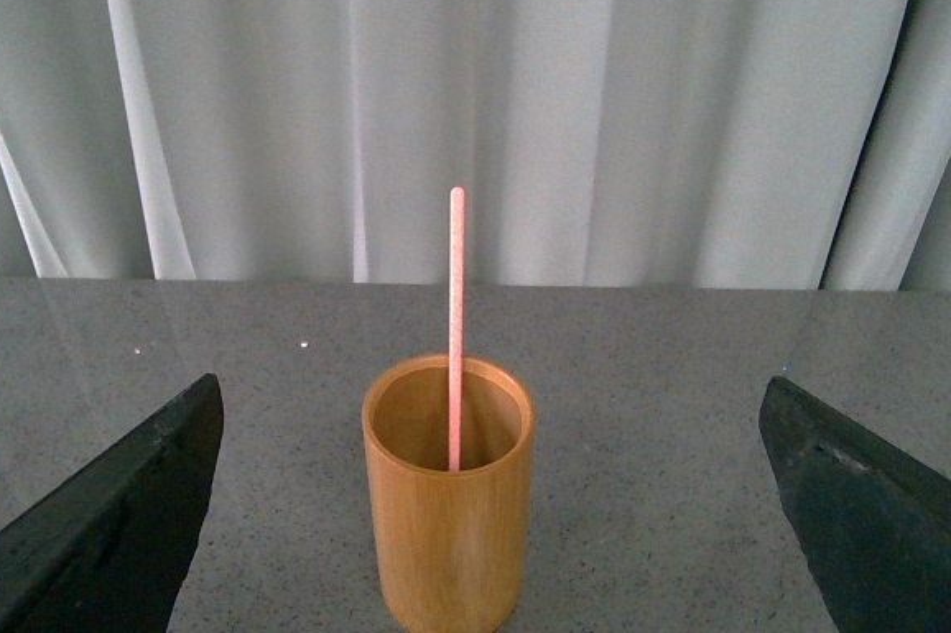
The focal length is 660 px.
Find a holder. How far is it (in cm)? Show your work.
Location: (449, 535)
Endpoints: (371, 493), (528, 493)
Span in pixels = 528 - 371 = 157 px
Actual span ≈ 7.5 cm
Distance from the camera = focal length · actual span / span in pixels = 660 · 7.5 / 157 = 31.5 cm
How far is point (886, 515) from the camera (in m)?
0.075
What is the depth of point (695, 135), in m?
0.587
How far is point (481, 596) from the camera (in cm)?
33.0
